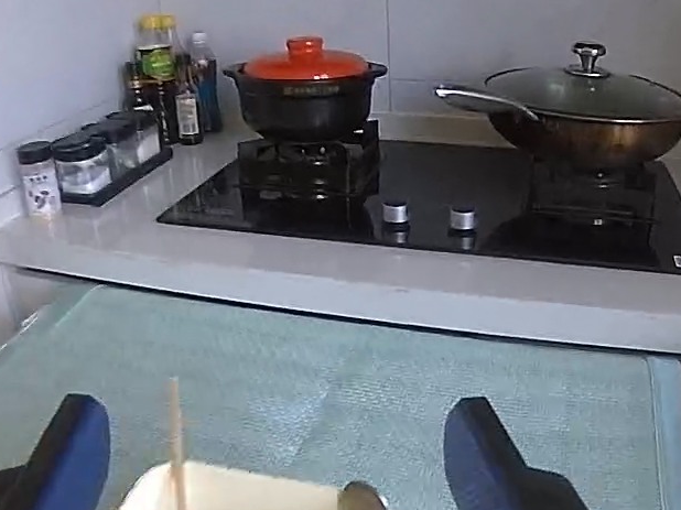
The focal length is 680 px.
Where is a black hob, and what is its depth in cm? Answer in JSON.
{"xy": [360, 191], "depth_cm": 98.8}
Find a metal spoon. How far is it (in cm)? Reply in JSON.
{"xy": [360, 503], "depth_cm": 37.2}
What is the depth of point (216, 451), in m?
0.59
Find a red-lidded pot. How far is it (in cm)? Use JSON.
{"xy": [312, 91], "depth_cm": 94.4}
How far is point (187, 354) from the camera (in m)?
0.74
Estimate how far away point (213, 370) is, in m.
0.71
